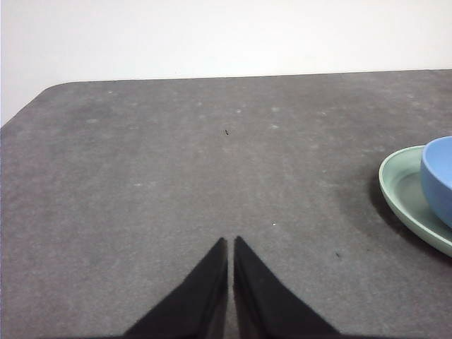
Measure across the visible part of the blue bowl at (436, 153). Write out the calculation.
True size: about 7.3 cm
Edge pixels: (436, 139), (436, 214)
Size in the image = 214 - 139 = 75 px
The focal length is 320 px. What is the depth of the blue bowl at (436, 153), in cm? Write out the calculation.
Distance from the camera = focal length * true size / size in the image = 320 * 7.3 / 75 = 31.1 cm
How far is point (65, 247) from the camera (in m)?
0.282
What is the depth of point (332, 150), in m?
0.432
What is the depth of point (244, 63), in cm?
68.8
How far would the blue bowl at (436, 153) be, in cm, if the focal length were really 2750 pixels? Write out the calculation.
Distance from the camera = focal length * true size / size in the image = 2750 * 7.3 / 75 = 267.7 cm
